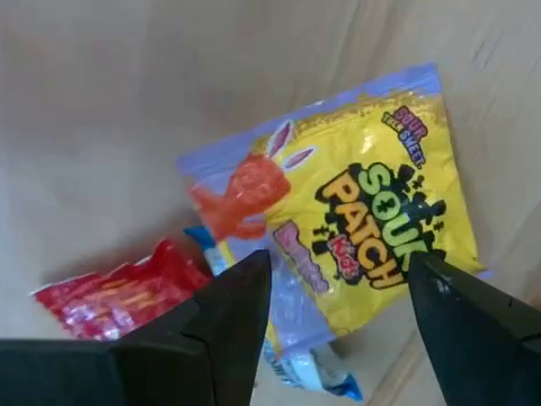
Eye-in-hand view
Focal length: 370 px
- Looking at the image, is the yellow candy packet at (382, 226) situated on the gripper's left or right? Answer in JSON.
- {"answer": "right"}
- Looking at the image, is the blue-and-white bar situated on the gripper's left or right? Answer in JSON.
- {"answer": "left"}
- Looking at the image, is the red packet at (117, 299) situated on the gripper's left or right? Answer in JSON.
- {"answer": "left"}
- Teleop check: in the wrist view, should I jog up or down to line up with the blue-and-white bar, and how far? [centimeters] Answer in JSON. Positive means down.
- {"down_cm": 4.0}
